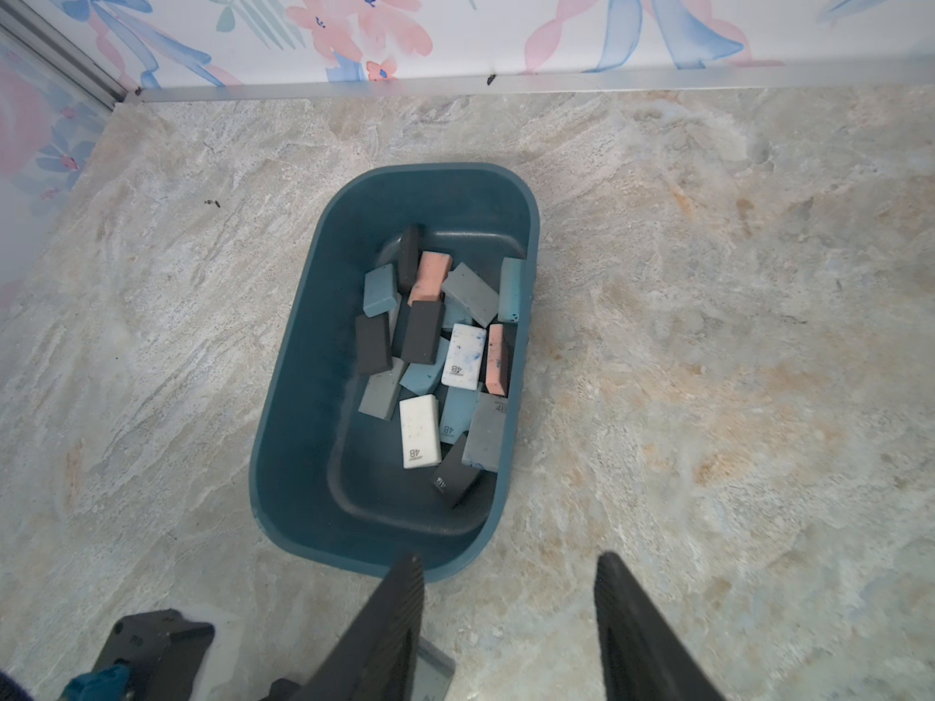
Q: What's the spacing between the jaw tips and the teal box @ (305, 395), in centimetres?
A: I'd put it at 23.2 centimetres.
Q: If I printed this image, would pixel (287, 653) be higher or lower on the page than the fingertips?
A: Pixel (287, 653) is lower in the image.
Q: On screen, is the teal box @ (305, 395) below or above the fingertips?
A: In the shot, the teal box @ (305, 395) is above the fingertips.
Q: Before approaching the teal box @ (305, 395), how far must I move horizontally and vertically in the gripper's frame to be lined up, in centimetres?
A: Move the gripper 14.6 centimetres to the left and 6.1 centimetres down.
